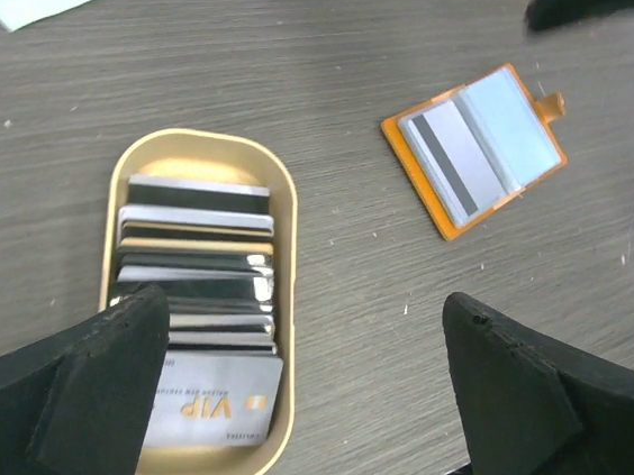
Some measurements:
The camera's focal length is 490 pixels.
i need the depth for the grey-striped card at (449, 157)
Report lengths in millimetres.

374 mm

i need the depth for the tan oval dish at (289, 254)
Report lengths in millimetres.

281 mm

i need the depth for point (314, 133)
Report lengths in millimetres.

349 mm

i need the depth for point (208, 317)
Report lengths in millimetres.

259 mm

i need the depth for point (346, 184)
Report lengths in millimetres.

350 mm

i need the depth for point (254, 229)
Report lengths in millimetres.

287 mm

